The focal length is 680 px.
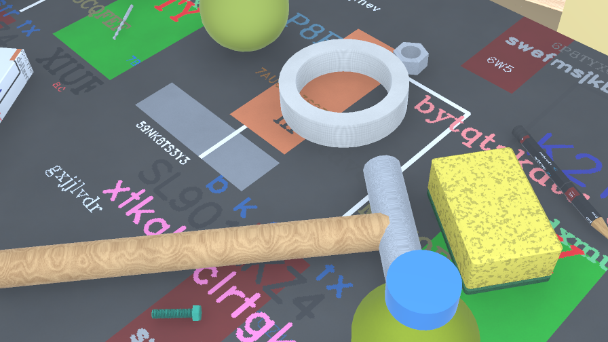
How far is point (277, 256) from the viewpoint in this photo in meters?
0.435

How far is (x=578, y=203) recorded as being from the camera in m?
0.461

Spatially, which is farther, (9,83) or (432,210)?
(9,83)

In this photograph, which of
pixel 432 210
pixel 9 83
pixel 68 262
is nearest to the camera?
pixel 68 262

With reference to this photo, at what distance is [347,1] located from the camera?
0.642 metres

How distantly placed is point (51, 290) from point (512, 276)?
29.5 centimetres

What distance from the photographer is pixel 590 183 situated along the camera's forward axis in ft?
1.583

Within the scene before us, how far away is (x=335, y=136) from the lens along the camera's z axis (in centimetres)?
50.8

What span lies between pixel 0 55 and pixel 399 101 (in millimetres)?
333

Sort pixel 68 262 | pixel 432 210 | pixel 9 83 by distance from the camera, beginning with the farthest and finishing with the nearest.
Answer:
pixel 9 83
pixel 432 210
pixel 68 262

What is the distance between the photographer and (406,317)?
268 millimetres

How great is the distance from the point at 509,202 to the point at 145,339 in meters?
0.242

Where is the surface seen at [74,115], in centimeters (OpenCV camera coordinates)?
(-18.7, -4.6, 55.2)

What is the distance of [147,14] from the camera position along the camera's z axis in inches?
25.22

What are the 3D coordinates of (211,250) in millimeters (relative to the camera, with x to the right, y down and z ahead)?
(-59, 50, 430)

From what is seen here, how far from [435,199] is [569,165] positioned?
11.3 centimetres

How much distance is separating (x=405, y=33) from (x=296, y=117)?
15.7cm

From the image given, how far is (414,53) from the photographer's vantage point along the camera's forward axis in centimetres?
57.6

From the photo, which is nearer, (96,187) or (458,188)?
(458,188)

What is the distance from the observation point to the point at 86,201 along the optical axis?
491 mm

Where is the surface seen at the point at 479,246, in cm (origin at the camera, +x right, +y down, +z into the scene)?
(10.5, 4.5, 40.6)

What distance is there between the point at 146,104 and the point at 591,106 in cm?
35.7

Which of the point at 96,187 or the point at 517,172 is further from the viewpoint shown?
the point at 96,187
